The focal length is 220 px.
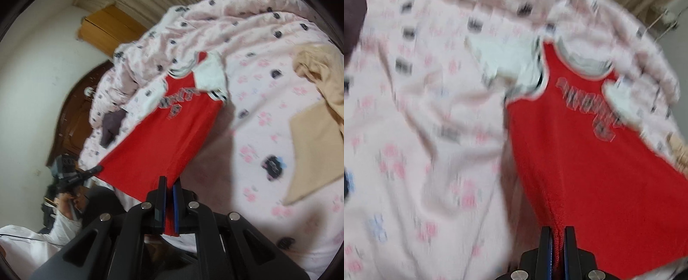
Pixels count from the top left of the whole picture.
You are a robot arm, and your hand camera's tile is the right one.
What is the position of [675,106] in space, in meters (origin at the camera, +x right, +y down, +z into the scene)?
(1.238, -0.322, 1.371)

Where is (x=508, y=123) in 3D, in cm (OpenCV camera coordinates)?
(-0.8, -1.8, 24.7)

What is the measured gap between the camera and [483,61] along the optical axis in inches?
12.59

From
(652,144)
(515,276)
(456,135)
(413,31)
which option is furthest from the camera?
(652,144)

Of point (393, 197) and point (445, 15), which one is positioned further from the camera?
point (445, 15)

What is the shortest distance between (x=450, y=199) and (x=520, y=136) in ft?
0.318

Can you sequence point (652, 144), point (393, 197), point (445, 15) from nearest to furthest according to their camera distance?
1. point (393, 197)
2. point (445, 15)
3. point (652, 144)

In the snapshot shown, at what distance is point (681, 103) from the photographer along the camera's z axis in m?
1.322

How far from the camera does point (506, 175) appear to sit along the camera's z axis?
7.99 inches

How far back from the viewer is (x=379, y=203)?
135 mm

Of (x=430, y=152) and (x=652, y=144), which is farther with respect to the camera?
(x=652, y=144)

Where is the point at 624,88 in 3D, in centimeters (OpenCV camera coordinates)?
(27.2, -14.3, 49.8)

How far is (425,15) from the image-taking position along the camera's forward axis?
335mm

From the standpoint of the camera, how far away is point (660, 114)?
627 mm

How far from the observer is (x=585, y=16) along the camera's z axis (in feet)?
1.712

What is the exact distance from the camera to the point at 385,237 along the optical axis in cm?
12.4

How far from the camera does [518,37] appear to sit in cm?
40.9

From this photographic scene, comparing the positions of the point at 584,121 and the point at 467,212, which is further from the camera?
the point at 584,121

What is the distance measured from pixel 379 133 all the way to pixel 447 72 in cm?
13.0

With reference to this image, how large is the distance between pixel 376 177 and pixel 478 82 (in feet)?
0.605

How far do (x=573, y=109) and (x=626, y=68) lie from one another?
29.4 centimetres

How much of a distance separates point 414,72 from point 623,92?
46.7 centimetres

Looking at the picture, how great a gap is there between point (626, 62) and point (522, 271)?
59.8cm
